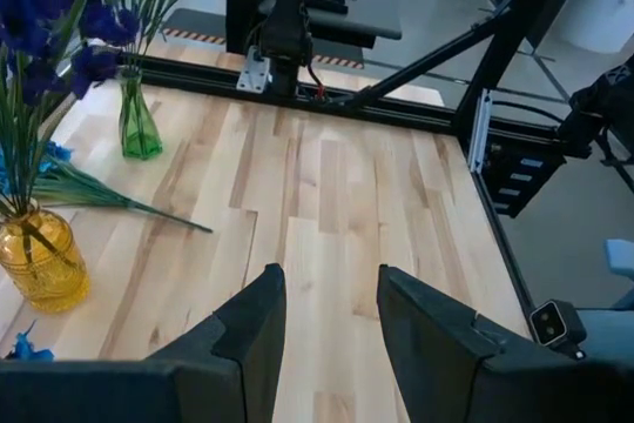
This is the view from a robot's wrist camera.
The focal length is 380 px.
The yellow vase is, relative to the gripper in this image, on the left.
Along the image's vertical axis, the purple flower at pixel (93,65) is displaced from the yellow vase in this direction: up.
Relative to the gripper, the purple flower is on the left.
